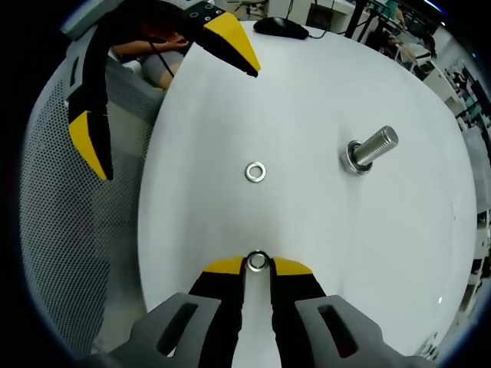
1. If the small silver bolt near column 358, row 156 were packed so it is in the same image column as the small washer near column 256, row 179, would that mean pushing it left?
A) yes
B) no
A)
2. Would pushing the small silver bolt near column 358, row 156 to the right, as seen from the camera, move it toward the small washer near column 256, row 179?
A) yes
B) no
B)
